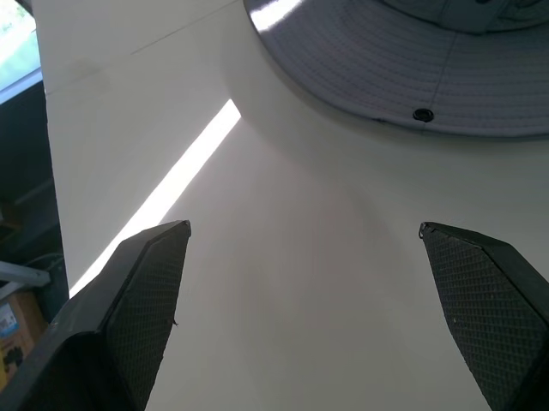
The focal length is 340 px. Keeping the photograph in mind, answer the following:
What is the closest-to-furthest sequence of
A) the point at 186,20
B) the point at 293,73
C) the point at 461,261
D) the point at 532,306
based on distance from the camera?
the point at 532,306, the point at 461,261, the point at 293,73, the point at 186,20

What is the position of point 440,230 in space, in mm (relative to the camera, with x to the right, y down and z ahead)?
(46, 7, 93)

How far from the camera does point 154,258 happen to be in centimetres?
7.4

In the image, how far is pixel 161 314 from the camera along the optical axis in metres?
0.077

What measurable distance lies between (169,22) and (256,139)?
0.166 meters

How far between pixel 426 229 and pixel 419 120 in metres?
0.091

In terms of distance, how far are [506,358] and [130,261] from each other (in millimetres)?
77

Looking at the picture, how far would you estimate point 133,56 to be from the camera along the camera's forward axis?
11.61 inches

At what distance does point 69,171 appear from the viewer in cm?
25.8

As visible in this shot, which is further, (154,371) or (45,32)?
(45,32)

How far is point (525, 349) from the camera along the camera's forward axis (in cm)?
6.1

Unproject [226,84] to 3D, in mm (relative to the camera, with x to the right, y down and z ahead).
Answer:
(-35, -89, 244)

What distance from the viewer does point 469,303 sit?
78mm

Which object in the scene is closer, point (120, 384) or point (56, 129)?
point (120, 384)

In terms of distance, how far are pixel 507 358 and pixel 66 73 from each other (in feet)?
1.228

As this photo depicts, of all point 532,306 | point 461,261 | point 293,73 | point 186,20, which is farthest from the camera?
point 186,20

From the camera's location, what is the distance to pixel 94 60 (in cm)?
30.5

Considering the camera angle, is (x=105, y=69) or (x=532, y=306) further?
(x=105, y=69)

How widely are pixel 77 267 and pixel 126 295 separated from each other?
193 millimetres

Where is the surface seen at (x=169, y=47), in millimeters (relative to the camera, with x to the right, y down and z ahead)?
(-89, -135, 284)

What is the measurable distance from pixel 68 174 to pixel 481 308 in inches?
10.98

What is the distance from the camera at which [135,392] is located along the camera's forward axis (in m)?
0.064

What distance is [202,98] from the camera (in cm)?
24.8
